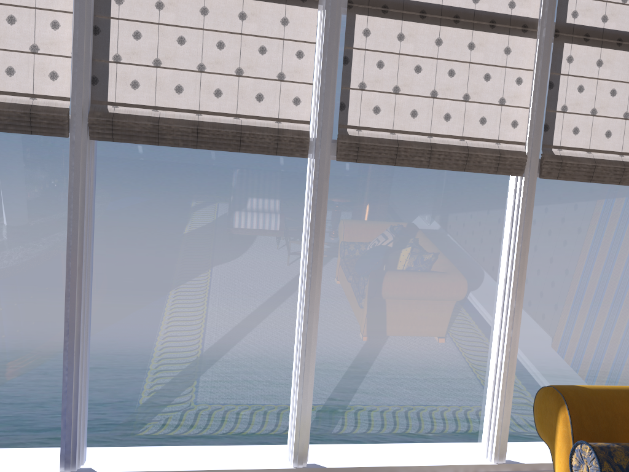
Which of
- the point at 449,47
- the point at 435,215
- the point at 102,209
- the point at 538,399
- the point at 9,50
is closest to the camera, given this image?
the point at 538,399

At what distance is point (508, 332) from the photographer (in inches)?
156

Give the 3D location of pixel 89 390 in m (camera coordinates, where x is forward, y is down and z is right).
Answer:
(22.47, 6.13, -9.74)

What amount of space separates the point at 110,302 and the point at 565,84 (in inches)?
873

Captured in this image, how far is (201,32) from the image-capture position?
134 inches

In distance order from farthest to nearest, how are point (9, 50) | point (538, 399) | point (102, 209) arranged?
point (102, 209) > point (9, 50) > point (538, 399)

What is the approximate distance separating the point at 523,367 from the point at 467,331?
10.4 feet

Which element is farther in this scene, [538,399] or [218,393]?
[218,393]

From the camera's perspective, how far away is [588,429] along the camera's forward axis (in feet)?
7.55

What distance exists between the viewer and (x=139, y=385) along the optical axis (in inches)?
914

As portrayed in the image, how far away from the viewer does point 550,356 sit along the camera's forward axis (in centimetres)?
2620

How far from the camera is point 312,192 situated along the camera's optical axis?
3.60 meters

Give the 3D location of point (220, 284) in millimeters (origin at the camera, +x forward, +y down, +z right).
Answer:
(24469, 1905, -4760)

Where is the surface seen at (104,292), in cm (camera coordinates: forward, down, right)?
(2286, 212, -932)

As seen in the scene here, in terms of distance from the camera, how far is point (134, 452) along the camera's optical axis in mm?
5718

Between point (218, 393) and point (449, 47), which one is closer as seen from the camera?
point (449, 47)

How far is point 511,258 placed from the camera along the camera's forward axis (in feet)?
13.0

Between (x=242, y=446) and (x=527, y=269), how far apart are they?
22505 millimetres

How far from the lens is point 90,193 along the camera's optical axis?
3436 millimetres

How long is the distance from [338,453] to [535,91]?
20.6ft

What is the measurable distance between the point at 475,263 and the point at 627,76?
23.4 meters

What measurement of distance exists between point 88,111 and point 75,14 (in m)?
0.57

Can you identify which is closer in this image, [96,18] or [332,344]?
[96,18]
